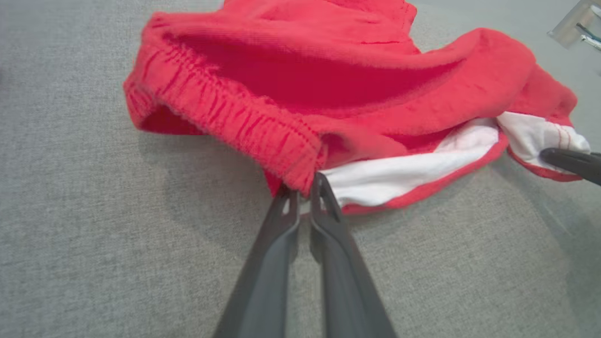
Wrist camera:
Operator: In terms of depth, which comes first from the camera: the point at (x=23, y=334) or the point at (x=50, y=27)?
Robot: The point at (x=23, y=334) is nearer.
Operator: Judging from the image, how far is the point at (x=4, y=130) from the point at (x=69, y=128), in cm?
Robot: ~3 cm
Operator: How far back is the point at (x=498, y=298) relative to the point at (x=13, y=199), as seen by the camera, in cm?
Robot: Around 4 cm deeper.
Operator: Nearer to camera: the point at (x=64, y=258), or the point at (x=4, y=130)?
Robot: The point at (x=64, y=258) is closer to the camera.
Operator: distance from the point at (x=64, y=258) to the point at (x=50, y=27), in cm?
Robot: It's about 19 cm.
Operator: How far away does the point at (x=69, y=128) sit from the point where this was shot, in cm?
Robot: It's 15 cm away.
